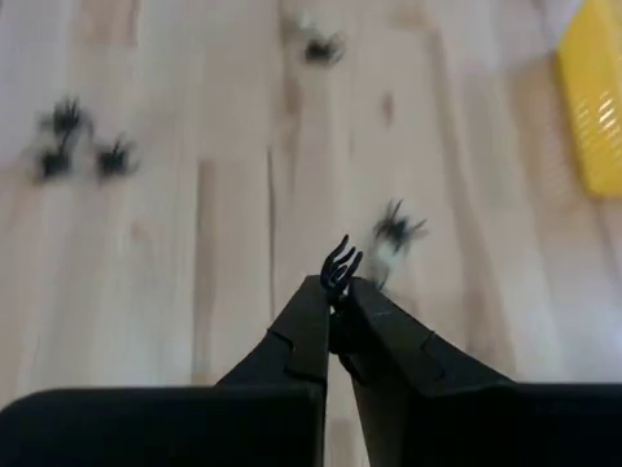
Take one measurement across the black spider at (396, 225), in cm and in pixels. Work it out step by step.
Actual size: about 2.4 cm
Opposite edges: (384, 218), (416, 237)
Size in the image = sqrt((416 - 384)^2 + (237 - 218)^2) = 37 px
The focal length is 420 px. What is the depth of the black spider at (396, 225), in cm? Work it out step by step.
Depth = focal length * actual size / size in the image = 420 * 2.4 / 37 = 27.2 cm
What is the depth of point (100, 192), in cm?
24.8
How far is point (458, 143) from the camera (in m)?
0.291
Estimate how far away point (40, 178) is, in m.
0.246
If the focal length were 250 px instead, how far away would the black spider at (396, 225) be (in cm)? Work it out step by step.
Depth = focal length * actual size / size in the image = 250 * 2.4 / 37 = 16.2 cm
